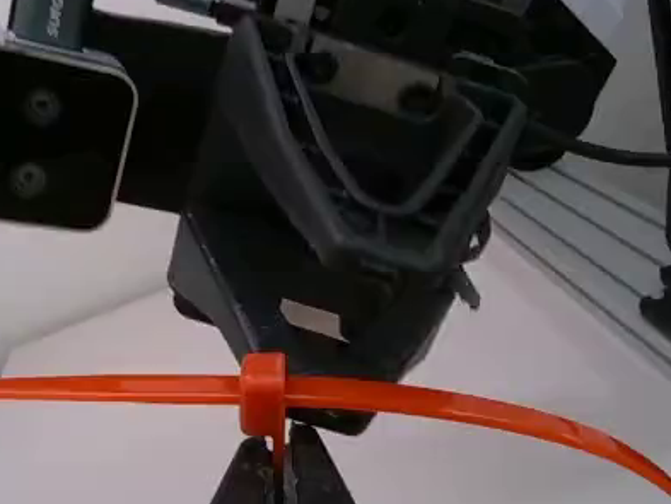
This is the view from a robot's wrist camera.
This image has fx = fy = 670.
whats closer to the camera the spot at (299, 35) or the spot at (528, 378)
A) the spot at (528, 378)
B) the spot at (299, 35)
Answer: B
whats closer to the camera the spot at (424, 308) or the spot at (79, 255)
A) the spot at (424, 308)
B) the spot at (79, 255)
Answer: A
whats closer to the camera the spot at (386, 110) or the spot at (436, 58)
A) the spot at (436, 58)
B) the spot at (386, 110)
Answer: B
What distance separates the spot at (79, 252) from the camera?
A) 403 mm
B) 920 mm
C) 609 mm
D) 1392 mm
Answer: B
